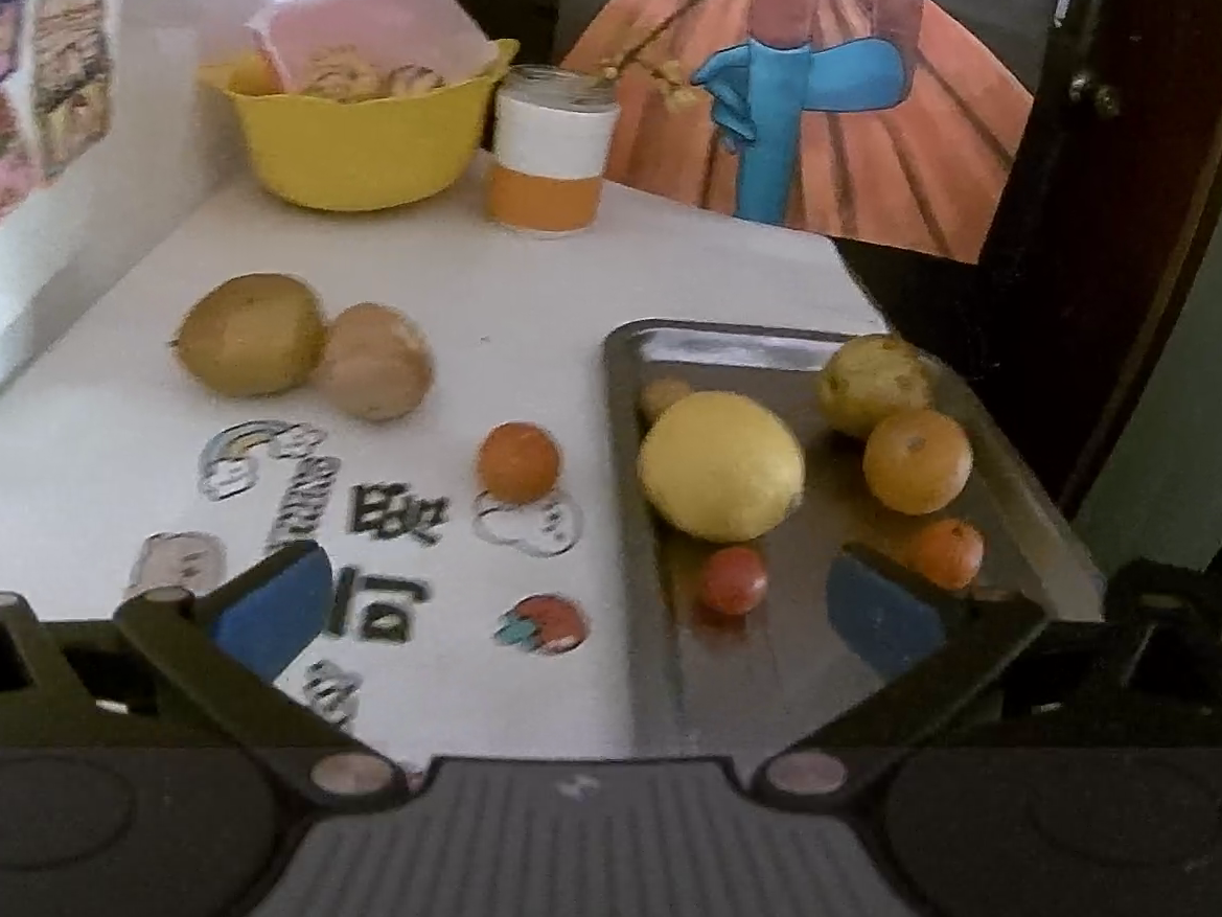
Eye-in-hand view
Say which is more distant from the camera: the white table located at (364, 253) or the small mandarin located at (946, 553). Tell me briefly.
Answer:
The white table sits farther back.
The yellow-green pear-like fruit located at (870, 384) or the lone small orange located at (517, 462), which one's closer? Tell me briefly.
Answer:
Should be the lone small orange.
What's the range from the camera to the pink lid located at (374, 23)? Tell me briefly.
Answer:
The pink lid located at (374, 23) sits about 49.1 cm away.
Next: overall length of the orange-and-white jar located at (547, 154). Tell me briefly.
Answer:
Probably 11.4 cm.
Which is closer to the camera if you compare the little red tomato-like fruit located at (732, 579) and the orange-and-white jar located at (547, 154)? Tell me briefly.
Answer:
That would be the little red tomato-like fruit.
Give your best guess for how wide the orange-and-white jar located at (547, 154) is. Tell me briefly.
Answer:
8.0 cm wide.
